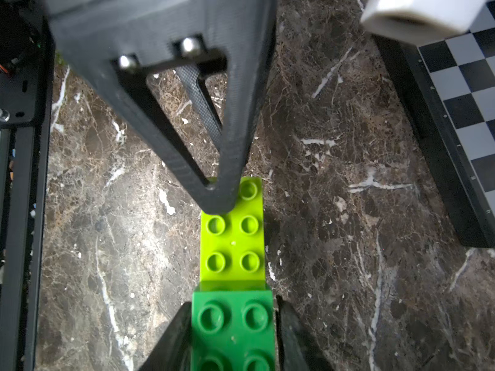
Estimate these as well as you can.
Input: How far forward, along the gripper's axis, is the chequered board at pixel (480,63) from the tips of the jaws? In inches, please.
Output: approx. 7.7 in
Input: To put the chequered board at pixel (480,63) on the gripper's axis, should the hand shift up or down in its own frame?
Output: up
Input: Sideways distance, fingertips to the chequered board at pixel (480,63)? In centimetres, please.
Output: 26.3 cm right
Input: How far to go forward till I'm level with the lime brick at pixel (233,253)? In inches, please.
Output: approx. 0.5 in
